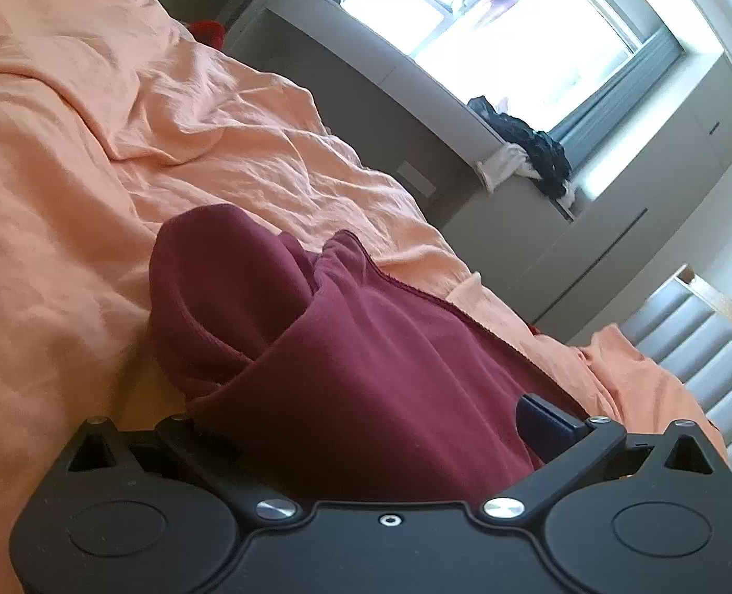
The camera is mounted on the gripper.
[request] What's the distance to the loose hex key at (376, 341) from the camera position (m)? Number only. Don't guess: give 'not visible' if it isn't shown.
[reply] not visible
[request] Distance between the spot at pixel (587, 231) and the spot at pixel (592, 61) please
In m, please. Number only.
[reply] 1.38
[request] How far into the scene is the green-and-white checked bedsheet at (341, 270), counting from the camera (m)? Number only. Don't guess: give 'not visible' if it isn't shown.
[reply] not visible
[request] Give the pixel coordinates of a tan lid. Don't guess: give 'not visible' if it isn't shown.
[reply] not visible
